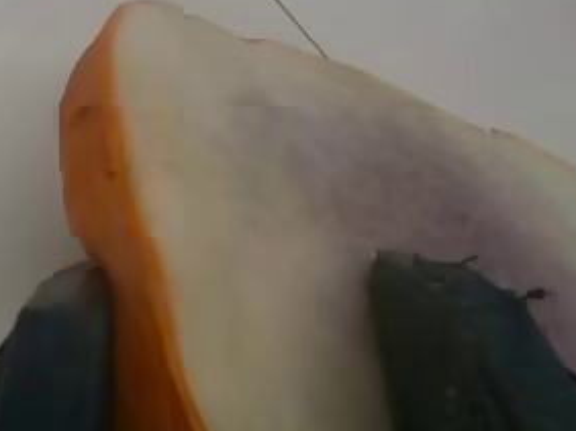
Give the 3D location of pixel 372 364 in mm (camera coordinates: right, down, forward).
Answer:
(10, 17, 97)

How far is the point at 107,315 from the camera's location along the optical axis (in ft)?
0.266

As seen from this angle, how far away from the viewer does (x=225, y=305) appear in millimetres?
86

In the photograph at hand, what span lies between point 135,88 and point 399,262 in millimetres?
38

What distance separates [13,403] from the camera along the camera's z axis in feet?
0.214

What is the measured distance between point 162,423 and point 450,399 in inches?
1.09

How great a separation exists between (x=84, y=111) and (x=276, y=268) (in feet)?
0.096

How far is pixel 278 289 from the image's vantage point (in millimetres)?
94

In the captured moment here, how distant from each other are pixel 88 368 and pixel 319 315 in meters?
0.033

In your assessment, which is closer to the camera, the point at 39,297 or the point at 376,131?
the point at 39,297

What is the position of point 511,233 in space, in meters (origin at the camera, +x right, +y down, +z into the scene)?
(0.036, 0.003, 0.139)

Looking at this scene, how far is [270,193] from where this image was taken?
103 millimetres

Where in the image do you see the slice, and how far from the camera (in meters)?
(286, 307), 0.093 meters

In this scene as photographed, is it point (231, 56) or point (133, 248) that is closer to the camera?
point (133, 248)

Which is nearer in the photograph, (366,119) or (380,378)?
(380,378)

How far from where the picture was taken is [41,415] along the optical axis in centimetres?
6.5

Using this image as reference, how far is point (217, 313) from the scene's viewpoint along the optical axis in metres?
0.085

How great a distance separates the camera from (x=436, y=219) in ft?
0.419
